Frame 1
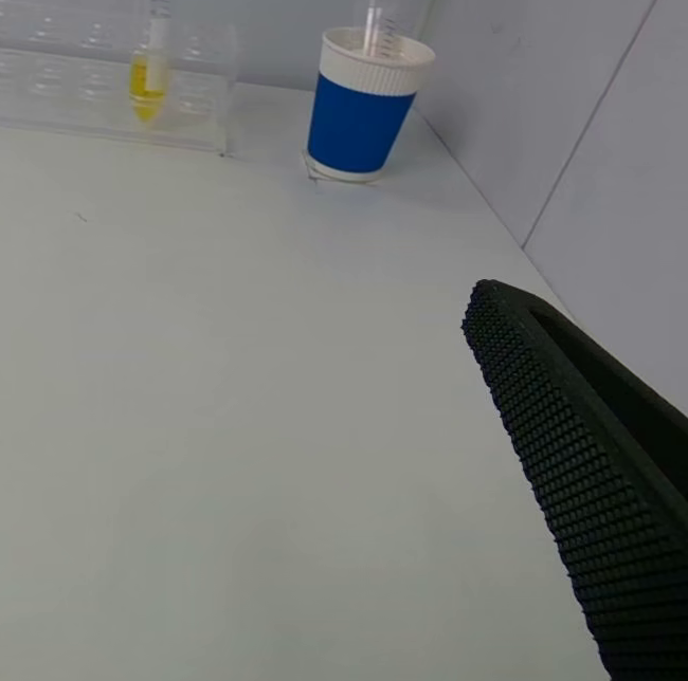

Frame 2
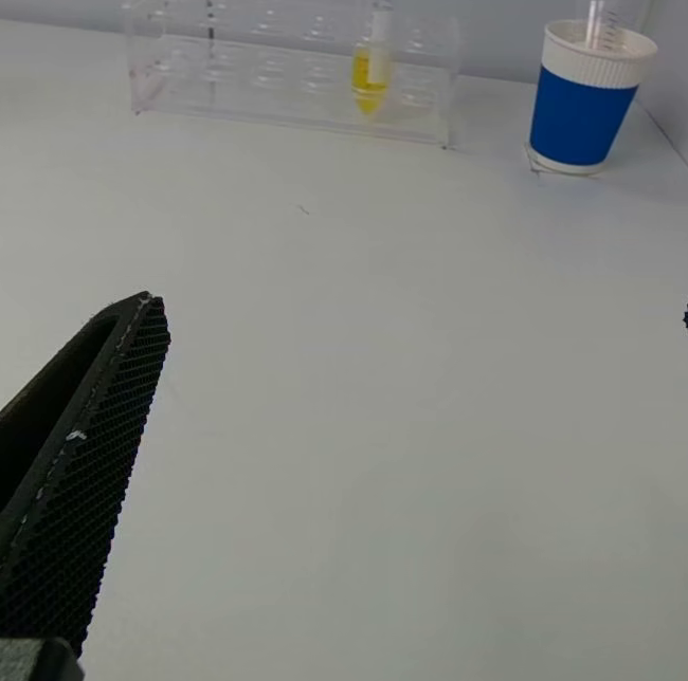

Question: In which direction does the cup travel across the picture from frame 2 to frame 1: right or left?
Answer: Left

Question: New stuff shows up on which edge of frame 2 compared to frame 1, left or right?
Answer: Left

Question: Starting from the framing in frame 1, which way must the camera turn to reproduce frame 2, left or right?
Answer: Left

